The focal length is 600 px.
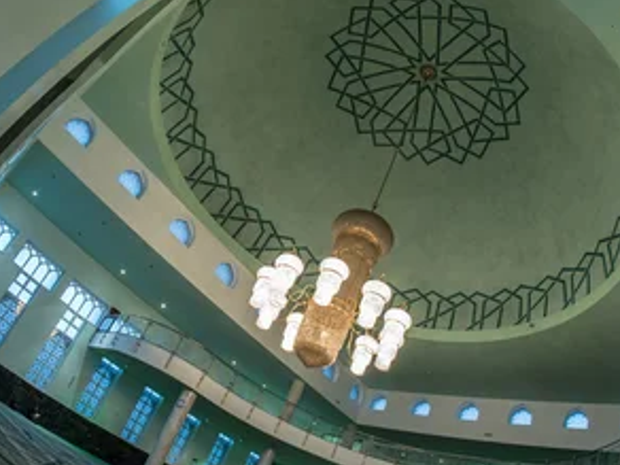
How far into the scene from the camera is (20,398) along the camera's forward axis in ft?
51.9

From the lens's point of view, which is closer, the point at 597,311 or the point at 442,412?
the point at 597,311

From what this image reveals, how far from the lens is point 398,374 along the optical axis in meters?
20.8

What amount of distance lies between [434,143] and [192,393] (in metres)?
10.4

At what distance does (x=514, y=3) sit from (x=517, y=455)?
13.3m

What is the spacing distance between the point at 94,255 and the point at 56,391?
13.5 feet

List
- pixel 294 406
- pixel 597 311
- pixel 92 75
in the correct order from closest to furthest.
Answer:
pixel 92 75 < pixel 597 311 < pixel 294 406

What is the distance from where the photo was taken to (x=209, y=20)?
1601 centimetres

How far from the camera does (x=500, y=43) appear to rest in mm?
15528

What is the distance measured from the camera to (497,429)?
1835cm

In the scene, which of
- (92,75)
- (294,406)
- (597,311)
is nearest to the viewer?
(92,75)

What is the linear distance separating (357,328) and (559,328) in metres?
6.83

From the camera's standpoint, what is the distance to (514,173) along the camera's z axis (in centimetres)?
1780

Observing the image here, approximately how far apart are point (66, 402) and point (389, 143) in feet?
41.1

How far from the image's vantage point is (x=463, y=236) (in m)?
19.4

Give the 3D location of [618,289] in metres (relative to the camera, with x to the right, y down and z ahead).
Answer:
(7.06, 1.34, 13.60)

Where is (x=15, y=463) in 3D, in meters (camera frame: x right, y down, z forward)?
(-2.23, 1.76, 4.38)

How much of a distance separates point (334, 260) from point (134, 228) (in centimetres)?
763

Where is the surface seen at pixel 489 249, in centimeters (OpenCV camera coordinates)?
(569, 58, 1895)

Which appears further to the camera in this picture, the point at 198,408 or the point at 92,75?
the point at 198,408

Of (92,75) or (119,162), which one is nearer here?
(92,75)

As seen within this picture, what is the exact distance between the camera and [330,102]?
733 inches

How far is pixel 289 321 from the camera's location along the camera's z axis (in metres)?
10.8
